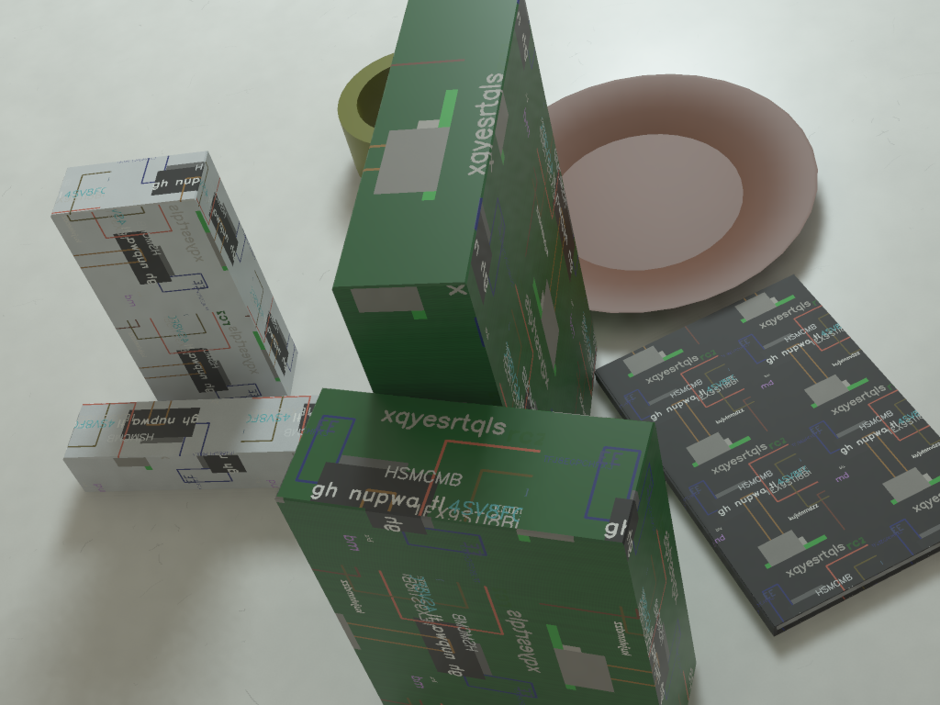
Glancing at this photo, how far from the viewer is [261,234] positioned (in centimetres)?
101.4

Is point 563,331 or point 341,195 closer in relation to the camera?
point 563,331

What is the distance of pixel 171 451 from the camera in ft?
2.80

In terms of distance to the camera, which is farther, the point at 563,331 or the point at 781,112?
the point at 781,112

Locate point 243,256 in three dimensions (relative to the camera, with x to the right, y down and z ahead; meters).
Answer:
(-0.132, -0.056, 0.846)

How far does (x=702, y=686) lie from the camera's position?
0.73 m

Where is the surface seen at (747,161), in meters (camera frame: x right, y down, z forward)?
(0.182, -0.126, 0.954)

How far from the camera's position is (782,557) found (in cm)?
75.5

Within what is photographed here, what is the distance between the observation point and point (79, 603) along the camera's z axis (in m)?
0.84

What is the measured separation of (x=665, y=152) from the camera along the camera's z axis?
97.9 centimetres

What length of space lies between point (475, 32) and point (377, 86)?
1.221 feet

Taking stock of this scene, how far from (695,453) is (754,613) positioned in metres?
0.10

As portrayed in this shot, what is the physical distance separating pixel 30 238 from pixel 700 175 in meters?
0.49

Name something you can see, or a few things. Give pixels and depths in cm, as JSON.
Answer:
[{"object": "box", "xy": [493, 551], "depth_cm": 58.3}]

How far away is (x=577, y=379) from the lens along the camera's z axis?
0.81 m

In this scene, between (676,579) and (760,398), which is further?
(760,398)

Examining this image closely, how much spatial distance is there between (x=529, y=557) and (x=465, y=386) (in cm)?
8.1

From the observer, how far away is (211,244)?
803 millimetres
